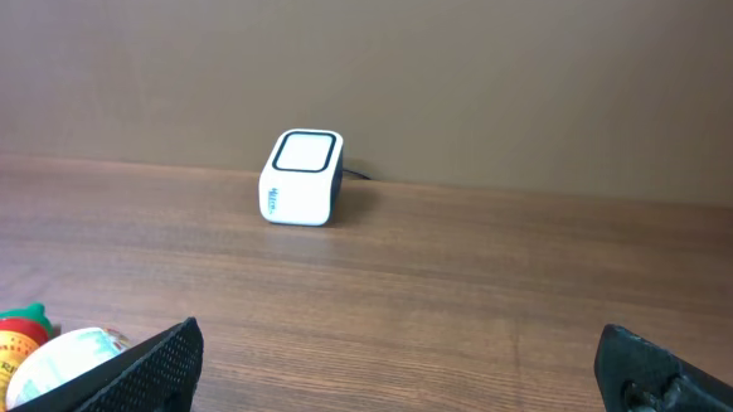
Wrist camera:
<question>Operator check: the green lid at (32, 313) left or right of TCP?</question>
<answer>Left</answer>
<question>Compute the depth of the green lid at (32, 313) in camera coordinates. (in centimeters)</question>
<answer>Approx. 30.7 centimetres</answer>
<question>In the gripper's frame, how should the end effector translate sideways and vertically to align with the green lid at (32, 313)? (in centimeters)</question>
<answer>27.9 centimetres to the left, then 13.9 centimetres down</answer>
